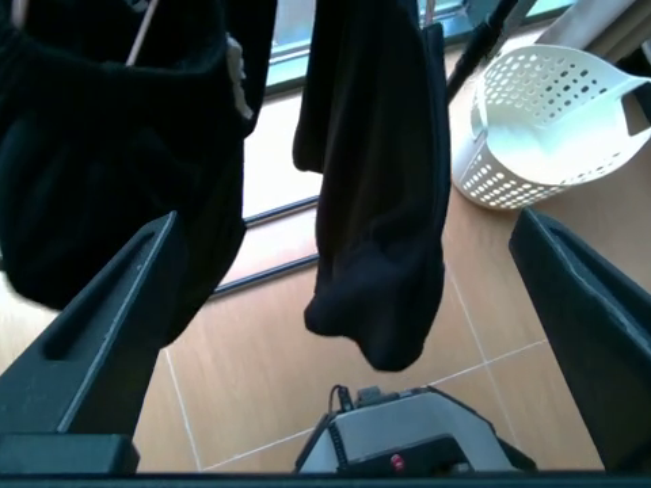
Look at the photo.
Input: Using depth, how far is the spot at pixel (492, 415) from the spot at pixel (315, 434) (mm)?
Output: 512 mm
Input: Camera distance of the spot at pixel (341, 415) (mm)?
Output: 973 mm
Input: The spot at pixel (248, 292) — depth (mm)?
Output: 1226 mm
Input: How far away does the spot at pixel (285, 307) sit from the point where this was shot (mm)?
Output: 1224 mm
Input: Out of the spot at pixel (315, 434) and the spot at pixel (492, 415), which is closer in?
Output: The spot at pixel (315, 434)
Input: What is the depth value of the spot at pixel (285, 429) (mm)?
Output: 1157 mm
